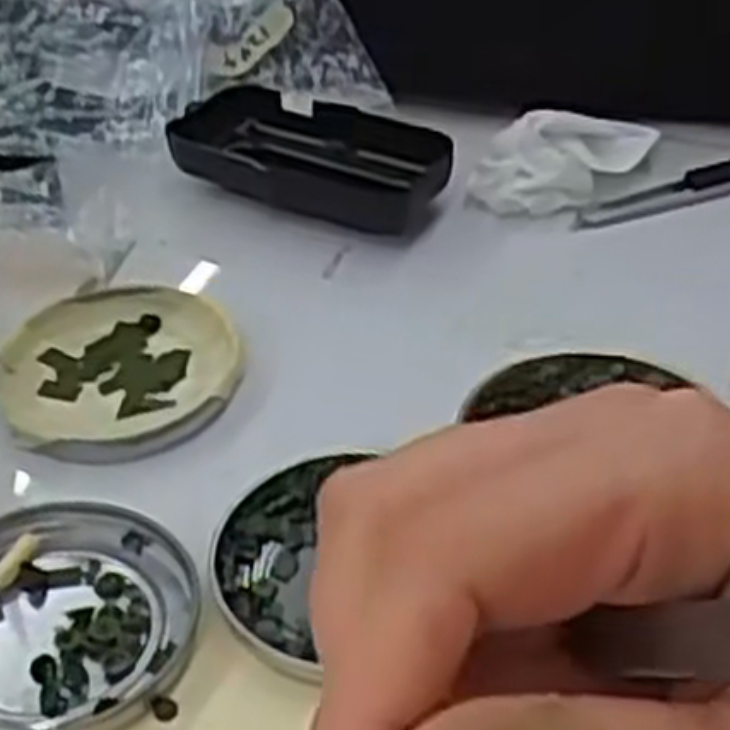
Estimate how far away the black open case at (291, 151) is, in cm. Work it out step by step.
Edges: (169, 122), (438, 195)
Actual size ≈ 10.9 cm
Size in the image = √((438 − 169)² + (195 − 122)²) = 279 px
Focal length ≈ 1370 px
Distance = focal length × actual size ÷ size in the image = 1370 × 10.9 ÷ 279 = 53.5 cm
